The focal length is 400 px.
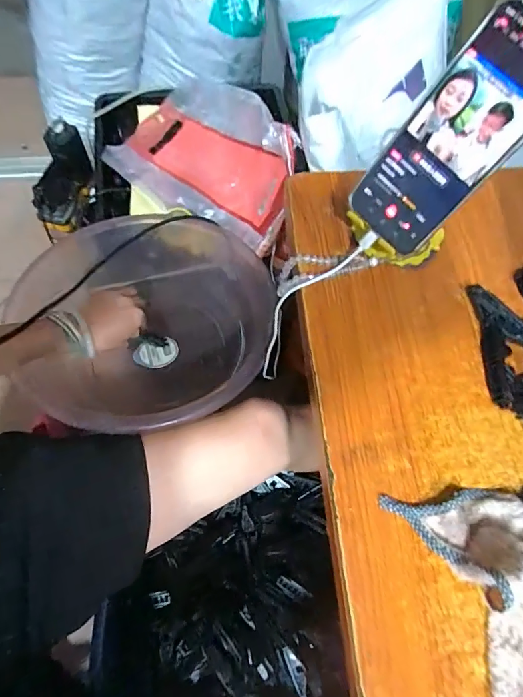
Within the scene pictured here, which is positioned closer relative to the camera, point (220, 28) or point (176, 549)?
point (176, 549)

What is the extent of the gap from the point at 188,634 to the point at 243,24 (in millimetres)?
1125

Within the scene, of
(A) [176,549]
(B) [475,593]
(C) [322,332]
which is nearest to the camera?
(B) [475,593]

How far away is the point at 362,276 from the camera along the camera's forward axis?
1.291 feet

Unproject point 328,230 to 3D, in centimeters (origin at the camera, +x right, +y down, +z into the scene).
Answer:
(6.9, -11.8, 42.0)

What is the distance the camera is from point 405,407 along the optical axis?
339 mm

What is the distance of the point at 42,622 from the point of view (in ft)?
1.273

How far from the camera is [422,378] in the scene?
0.351 meters

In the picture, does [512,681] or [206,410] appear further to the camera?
[206,410]

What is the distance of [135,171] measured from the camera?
0.822 m

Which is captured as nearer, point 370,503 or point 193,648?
point 370,503

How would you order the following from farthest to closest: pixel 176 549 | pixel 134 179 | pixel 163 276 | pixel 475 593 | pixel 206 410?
pixel 134 179 → pixel 163 276 → pixel 176 549 → pixel 206 410 → pixel 475 593

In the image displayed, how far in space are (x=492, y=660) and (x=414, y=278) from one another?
1.041 ft

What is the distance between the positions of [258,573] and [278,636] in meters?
0.086

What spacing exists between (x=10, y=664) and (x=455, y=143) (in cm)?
61.3

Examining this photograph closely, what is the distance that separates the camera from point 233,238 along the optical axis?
636mm

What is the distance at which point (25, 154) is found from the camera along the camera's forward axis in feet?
4.076

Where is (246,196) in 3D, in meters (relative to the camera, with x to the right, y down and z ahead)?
(-0.028, -0.286, 0.795)

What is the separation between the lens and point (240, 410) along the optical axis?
0.477m

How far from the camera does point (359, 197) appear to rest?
1.225 ft

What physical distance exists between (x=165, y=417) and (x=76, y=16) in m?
0.968

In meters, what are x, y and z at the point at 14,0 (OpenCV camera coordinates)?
(-0.895, -1.250, 1.556)

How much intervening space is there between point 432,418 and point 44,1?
1185 millimetres
